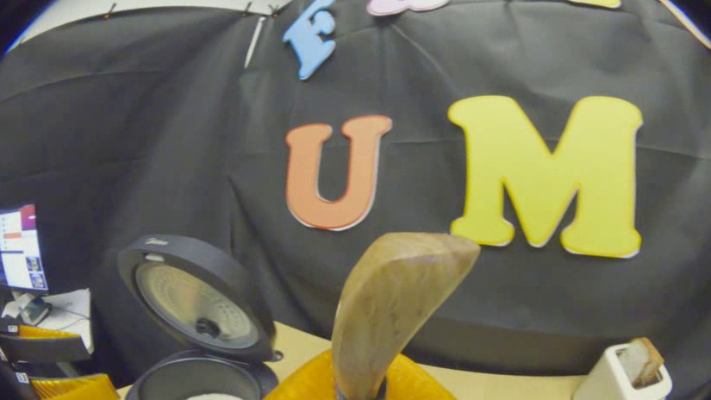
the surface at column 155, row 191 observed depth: 849 millimetres
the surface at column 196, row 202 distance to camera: 853 millimetres
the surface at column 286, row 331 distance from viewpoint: 726 millimetres
